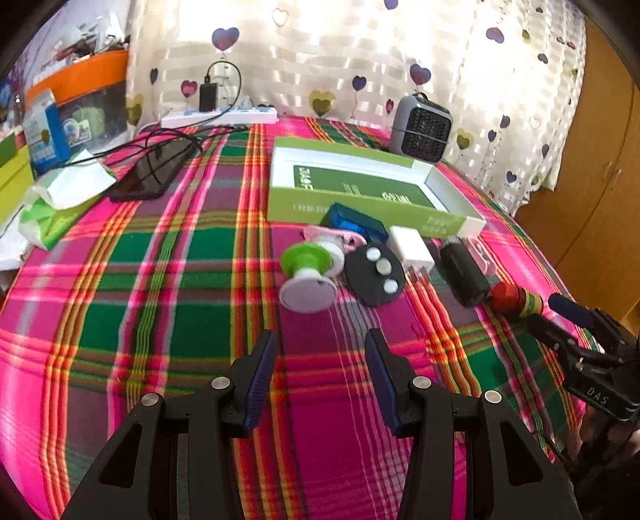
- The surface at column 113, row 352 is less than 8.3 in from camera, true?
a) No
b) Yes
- b
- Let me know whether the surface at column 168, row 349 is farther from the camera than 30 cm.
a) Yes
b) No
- b
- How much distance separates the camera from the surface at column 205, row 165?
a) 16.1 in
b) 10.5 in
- b
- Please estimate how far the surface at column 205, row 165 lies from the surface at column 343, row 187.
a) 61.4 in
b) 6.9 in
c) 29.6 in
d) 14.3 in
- b
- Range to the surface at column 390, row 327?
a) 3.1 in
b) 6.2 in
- b
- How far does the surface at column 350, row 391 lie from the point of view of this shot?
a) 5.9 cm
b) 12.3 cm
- b
